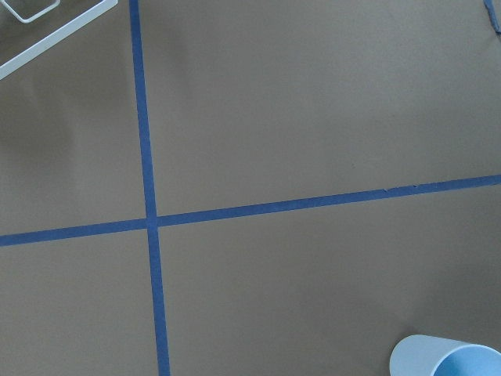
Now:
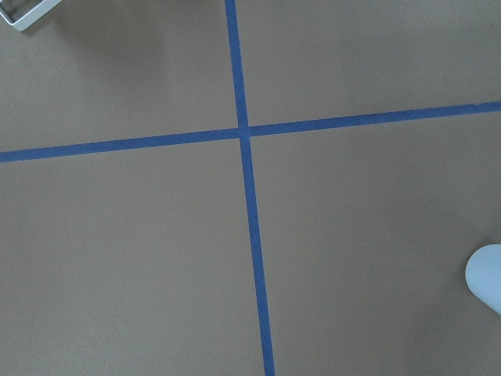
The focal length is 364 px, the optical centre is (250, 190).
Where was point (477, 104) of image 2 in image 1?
[386, 189]
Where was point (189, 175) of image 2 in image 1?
[92, 269]
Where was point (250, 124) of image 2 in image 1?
[158, 215]
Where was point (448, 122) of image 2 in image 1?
[359, 208]
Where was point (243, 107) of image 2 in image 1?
[152, 197]
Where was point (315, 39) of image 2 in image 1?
[224, 131]
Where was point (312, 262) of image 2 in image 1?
[225, 363]
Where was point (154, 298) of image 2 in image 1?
out of view
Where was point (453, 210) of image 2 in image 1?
[372, 298]
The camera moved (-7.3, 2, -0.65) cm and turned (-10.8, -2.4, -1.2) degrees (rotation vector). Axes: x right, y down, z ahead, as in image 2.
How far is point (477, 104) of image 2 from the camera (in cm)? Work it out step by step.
In image 1: (386, 189)
Lens distortion: small
With the camera's turn undone = (386, 189) rotated by (10.8, 2.4, 1.2) degrees = (407, 122)
Shift in x = 407 − 477 = -70 px
Pixels from centre = 407 − 250 = 157 px
Depth = (focal length × move right − pixels from centre × move ahead) / shift = (364 × (-7.3) − 157 × (-0.65)) / (-70) = (-2657.2 − (-102.05)) / (-70) = -2555.15 / (-70) = 36.5 cm
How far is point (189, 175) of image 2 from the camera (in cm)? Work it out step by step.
In image 1: (92, 269)
Lens distortion: small
With the camera's turn undone = (92, 269) rotated by (10.8, 2.4, 1.2) degrees = (112, 195)
Shift in x = 112 − 189 = -77 px
Pixels from centre = 112 − 250 = -138 px
Depth = (focal length × move right − pixels from centre × move ahead) / shift = (364 × (-7.3) − (-138) × (-0.65)) / (-77) = (-2657.2 − 89.7) / (-77) = -2746.9 / (-77) = 35.7 cm
